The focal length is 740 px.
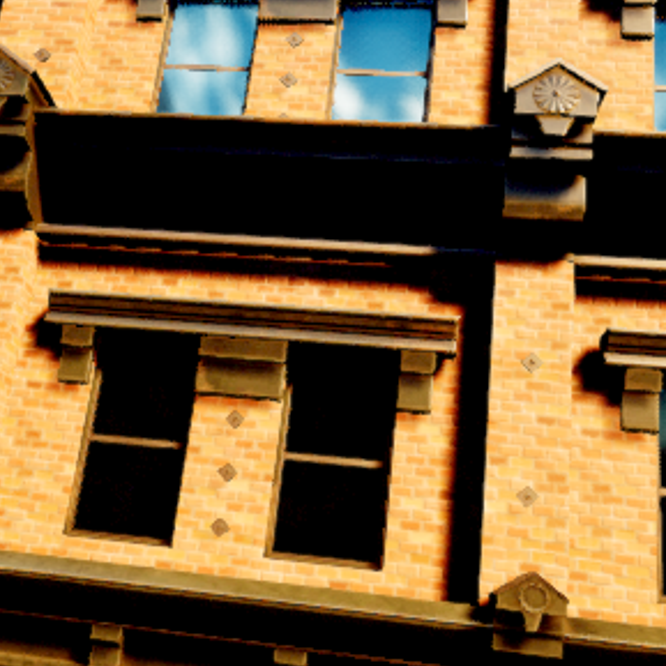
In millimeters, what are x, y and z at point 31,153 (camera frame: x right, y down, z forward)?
(-2857, -1652, 7012)

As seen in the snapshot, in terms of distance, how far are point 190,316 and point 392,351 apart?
1.86 m

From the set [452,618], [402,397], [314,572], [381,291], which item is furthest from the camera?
[381,291]

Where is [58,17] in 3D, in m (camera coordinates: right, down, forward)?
(-2.85, -3.20, 7.87)

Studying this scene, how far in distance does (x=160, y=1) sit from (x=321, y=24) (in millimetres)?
1742

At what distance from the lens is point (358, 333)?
661 centimetres

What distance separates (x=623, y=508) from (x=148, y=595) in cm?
393

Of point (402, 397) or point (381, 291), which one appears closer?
point (402, 397)

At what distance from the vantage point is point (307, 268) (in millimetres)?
7051

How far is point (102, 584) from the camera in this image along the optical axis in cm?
557

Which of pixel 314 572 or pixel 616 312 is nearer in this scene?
pixel 314 572

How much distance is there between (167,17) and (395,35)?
243 cm

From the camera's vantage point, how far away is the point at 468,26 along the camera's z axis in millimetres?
7872

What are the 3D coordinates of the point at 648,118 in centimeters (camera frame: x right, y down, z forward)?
(297, -198, 749)

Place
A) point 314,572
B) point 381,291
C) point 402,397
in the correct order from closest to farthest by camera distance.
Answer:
point 314,572
point 402,397
point 381,291

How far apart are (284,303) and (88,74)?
3326mm

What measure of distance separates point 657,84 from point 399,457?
4.57 m

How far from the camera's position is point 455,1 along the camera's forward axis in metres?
7.91

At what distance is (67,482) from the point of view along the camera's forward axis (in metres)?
6.36

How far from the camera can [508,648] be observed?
5.25 metres

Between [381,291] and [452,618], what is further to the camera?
[381,291]

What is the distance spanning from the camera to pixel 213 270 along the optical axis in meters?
7.09

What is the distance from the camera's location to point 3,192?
22.7 feet
